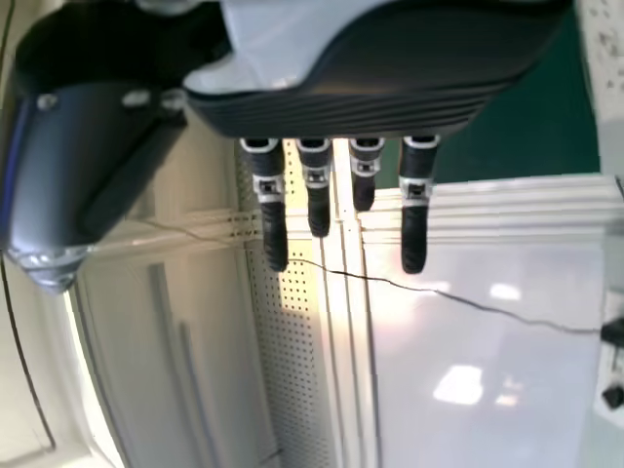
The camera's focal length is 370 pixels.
the point at (117, 346) depth ... 64.1 centimeters.
the point at (175, 268) or the point at (515, 115) farther away ... The point at (175, 268).
closer to camera (the point at (554, 201) vs the point at (449, 409)) ... The point at (554, 201).
depth to the point at (339, 408) ... 81.5 centimeters.
the point at (495, 393) distance to camera ... 62.2 centimeters.
Distance (the point at (175, 268), the point at (449, 409)) ... 65.6 centimeters.
